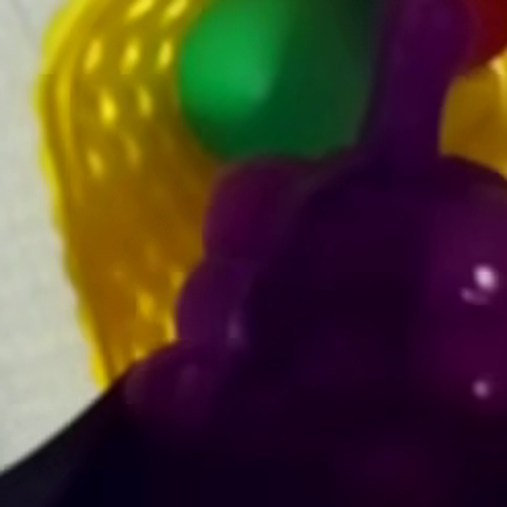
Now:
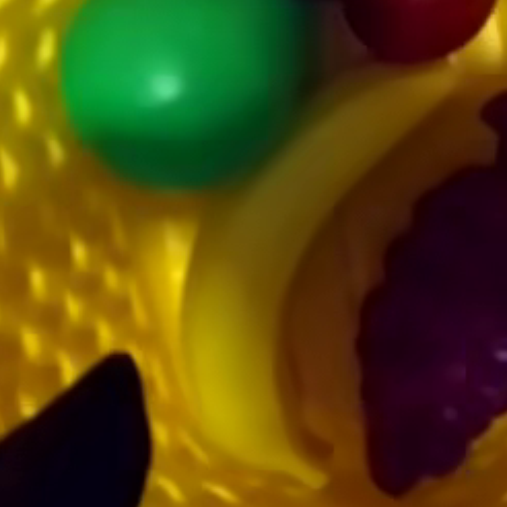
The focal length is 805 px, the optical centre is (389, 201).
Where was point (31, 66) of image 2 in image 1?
[153, 68]
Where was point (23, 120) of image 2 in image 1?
[145, 111]
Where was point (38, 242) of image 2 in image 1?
[150, 216]
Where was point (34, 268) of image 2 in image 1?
[146, 239]
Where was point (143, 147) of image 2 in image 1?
[249, 138]
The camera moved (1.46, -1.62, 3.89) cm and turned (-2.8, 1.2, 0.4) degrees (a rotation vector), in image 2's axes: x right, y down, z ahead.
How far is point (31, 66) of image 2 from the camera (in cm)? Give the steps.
Match in image 1: (153, 68)
Lens distortion: too large to triangulate
Estimated depth ≈ 18.2 cm
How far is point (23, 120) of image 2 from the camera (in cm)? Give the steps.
Match in image 1: (145, 111)
Lens distortion: too large to triangulate
Estimated depth ≈ 18.2 cm
